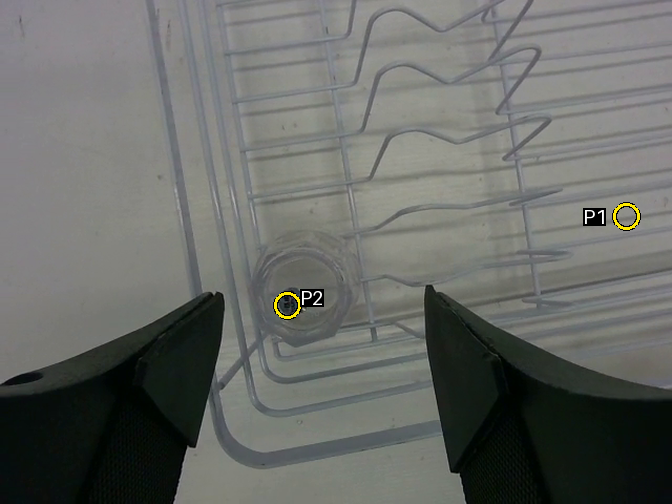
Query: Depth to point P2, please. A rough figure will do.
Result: Roughly 182 mm.
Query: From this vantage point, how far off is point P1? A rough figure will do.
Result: 290 mm from the camera.
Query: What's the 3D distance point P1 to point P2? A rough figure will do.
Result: Just about 257 mm.
